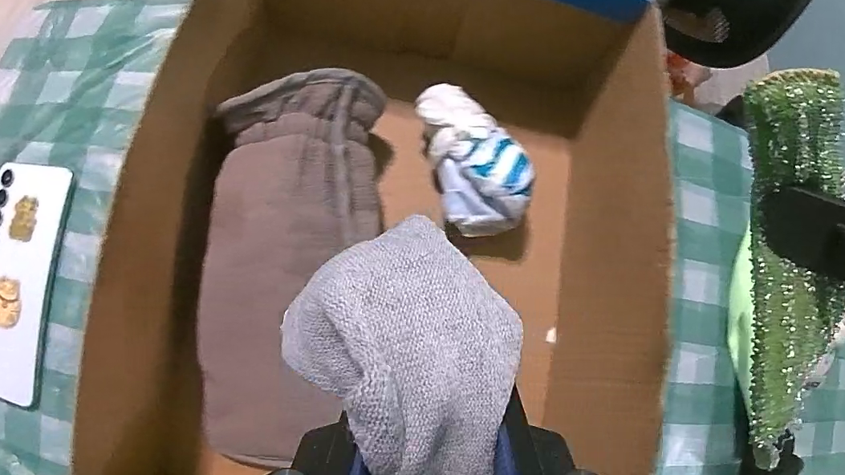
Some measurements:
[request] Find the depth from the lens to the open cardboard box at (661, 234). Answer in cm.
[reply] ~19.9cm
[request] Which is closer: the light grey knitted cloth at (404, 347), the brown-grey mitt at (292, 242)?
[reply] the light grey knitted cloth
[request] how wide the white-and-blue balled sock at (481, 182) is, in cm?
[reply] ~5.2cm
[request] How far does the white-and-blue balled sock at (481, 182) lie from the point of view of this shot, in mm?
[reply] ~259mm
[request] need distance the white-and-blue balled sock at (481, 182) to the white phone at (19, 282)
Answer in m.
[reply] ~0.303m
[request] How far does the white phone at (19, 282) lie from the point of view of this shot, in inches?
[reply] ~9.5in
